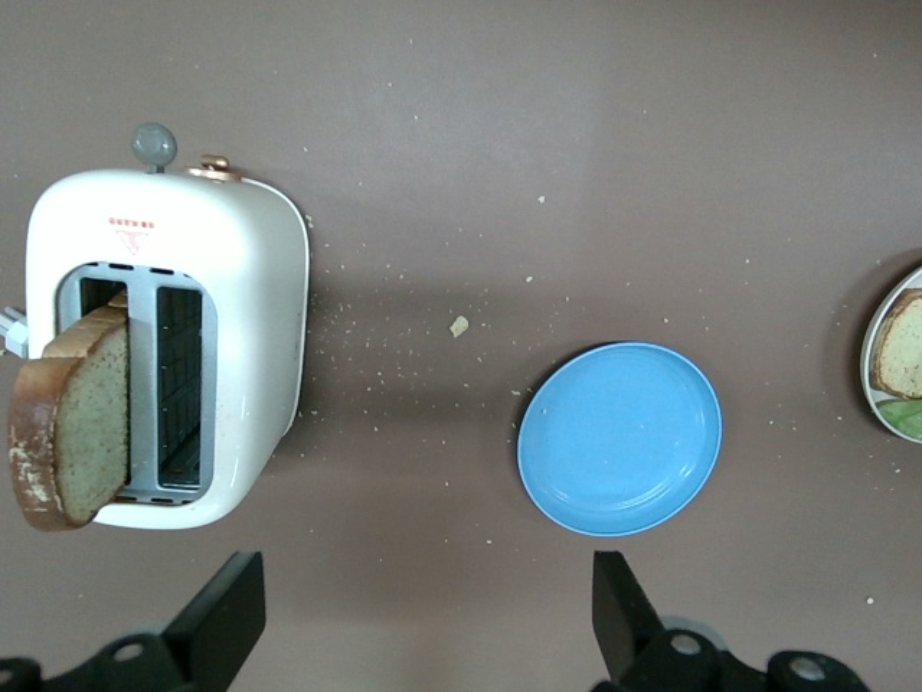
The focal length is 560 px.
1. Which way, and how far, should the hand shift sideways to be centered on the blue plate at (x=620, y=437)?
Roughly 16.0cm right.
2. Determine how far the end effector tips are from the toaster.
22.4cm.
3. How far ahead along the tool axis is the blue plate from the TCP?
Something like 37.5cm.
